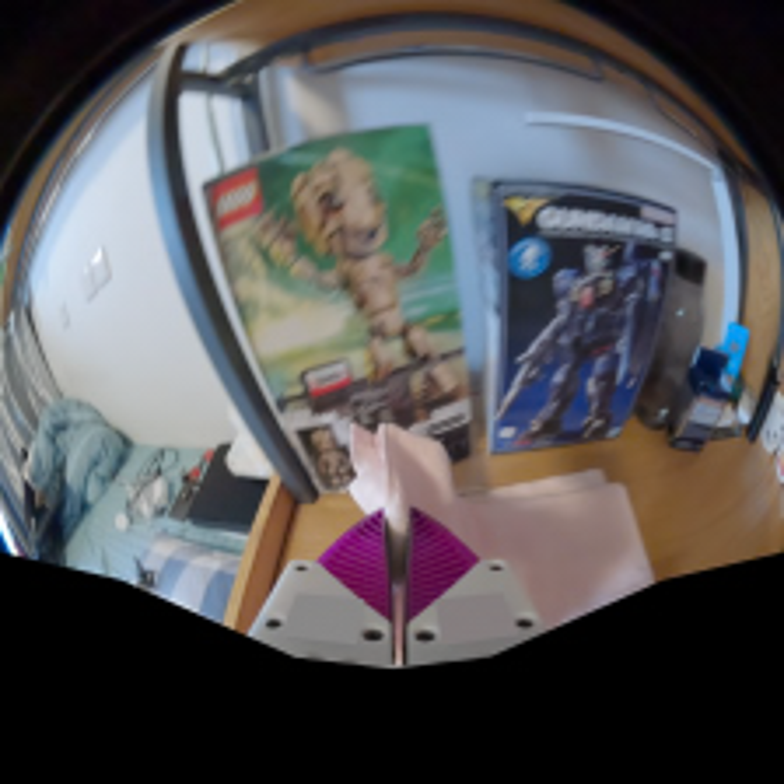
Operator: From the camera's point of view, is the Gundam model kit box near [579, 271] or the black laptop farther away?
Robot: The black laptop
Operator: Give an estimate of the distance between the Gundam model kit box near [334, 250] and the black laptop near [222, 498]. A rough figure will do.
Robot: 53 centimetres
